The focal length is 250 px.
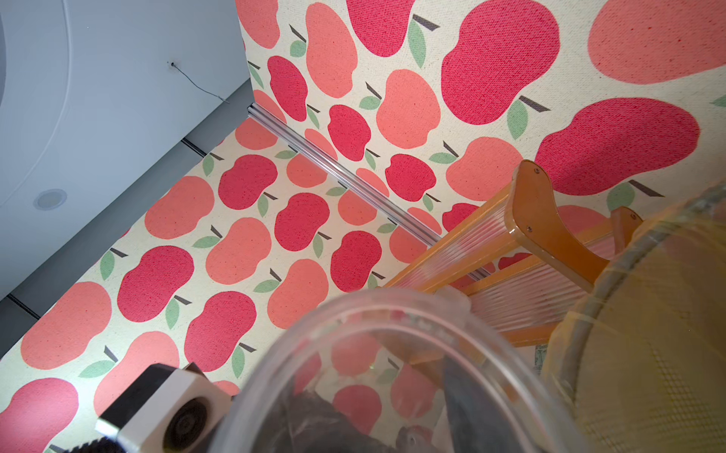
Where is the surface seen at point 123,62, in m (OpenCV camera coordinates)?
(-1.406, -0.844, 1.470)

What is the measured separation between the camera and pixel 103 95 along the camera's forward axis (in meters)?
1.486

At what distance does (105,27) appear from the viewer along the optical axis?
1.305 meters

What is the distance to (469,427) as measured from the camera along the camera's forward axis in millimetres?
72

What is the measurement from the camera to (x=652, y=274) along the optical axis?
6.01 inches

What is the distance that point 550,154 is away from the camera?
1.399 ft

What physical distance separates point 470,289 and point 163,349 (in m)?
0.758

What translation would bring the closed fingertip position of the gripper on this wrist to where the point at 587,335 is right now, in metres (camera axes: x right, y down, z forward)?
(0.135, 0.016, 0.060)

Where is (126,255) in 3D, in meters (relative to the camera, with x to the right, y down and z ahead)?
(-0.637, 0.092, 0.678)

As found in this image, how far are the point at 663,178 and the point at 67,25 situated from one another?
2150 millimetres

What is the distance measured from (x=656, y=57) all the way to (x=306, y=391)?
456mm

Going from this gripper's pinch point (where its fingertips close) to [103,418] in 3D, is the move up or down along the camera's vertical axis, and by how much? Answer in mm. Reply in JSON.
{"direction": "down", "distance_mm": 21}

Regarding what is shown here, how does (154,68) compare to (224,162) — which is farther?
(154,68)

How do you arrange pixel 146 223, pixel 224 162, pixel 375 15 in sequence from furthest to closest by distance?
pixel 224 162, pixel 146 223, pixel 375 15

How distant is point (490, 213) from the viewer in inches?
12.67

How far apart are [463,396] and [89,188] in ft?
8.463

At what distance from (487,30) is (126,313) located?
955 millimetres

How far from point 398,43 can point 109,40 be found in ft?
5.893

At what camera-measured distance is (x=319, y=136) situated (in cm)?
80.4

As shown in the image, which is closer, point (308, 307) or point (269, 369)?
point (269, 369)

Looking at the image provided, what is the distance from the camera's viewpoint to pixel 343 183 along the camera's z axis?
86.6cm

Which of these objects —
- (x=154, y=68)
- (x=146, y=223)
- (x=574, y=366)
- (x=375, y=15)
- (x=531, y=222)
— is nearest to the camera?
(x=574, y=366)

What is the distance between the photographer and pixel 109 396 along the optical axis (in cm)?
59.6

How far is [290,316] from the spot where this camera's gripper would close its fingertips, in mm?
689

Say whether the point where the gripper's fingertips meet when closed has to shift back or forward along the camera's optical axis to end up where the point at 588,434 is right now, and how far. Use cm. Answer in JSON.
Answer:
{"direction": "forward", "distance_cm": 3.8}

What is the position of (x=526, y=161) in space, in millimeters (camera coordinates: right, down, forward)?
(181, -60, 285)
